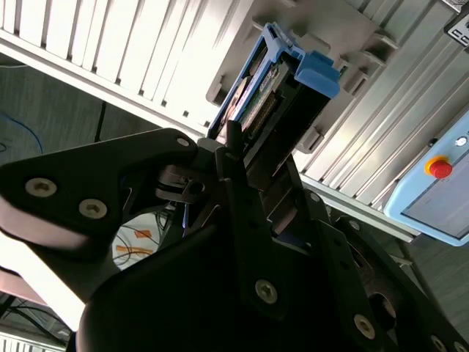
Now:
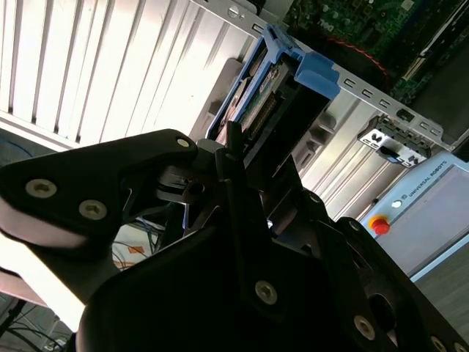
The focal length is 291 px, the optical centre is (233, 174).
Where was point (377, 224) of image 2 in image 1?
[435, 166]
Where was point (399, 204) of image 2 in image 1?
[463, 141]
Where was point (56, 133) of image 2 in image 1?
[69, 60]
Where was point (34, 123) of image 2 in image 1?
[43, 48]
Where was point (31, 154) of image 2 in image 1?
[34, 132]
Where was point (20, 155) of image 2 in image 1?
[22, 133]
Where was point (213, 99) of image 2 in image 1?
[254, 12]
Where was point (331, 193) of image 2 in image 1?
[380, 136]
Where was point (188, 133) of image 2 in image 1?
[222, 59]
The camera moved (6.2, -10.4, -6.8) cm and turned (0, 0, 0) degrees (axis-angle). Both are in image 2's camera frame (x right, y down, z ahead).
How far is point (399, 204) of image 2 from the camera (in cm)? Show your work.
Same point in image 1: (463, 141)
Lens distortion: small
Corrected for the turn = (463, 141) rotated by (0, 0, 0) degrees = (463, 141)
Shift in x = 463 - 399 = 64 px
Pixels from centre = 463 - 233 = 230 px
Depth = (focal length × move right - pixels from centre × move ahead) / shift = (291 × 6.2 - 230 × (-6.8)) / 64 = (1804.2 - (-1564)) / 64 = 3368.2 / 64 = 52.6 cm
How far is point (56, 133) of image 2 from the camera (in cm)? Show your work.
Same point in image 1: (69, 60)
Lens distortion: small
Corrected for the turn = (69, 60) rotated by (0, 0, 0) degrees = (69, 60)
Shift in y = 60 - 133 = -73 px
Pixels from centre = 60 - 174 = -114 px
Depth = (focal length × move down - pixels from centre × move ahead) / shift = (291 × (-10.4) - (-114) × (-6.8)) / (-73) = (-3026.4 - 775.2) / (-73) = -3801.6 / (-73) = 52.1 cm
